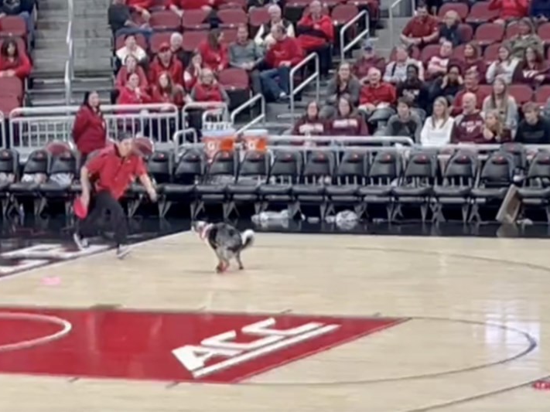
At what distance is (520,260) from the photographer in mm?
16721

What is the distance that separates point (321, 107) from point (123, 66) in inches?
127

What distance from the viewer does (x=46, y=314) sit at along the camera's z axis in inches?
554

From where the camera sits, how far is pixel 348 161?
20851mm

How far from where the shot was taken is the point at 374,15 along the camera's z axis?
83.1ft

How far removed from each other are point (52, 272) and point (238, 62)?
8140 millimetres

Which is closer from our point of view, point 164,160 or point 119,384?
point 119,384

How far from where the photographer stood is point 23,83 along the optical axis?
81.7 feet

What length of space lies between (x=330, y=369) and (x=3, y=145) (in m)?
12.8

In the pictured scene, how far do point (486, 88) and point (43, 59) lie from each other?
815 cm

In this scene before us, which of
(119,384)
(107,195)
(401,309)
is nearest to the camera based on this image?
(119,384)

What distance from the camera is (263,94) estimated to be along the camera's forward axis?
23749 millimetres

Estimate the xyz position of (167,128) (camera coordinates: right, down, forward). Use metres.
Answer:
(-1.47, -1.06, 22.96)

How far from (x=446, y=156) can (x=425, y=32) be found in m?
3.77

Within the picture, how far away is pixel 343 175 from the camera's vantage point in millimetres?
20835

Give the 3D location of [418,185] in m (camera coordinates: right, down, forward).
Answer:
(1.75, -0.25, 20.53)

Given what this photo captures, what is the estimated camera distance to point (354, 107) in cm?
2187

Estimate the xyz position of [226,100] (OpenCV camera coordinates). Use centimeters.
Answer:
(-67, -145, 2314)

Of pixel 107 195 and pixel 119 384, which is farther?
pixel 107 195

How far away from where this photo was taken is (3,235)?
20.1 m

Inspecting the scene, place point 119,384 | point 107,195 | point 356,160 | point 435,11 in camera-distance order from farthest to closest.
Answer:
point 435,11
point 356,160
point 107,195
point 119,384

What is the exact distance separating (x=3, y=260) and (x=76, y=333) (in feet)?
15.7
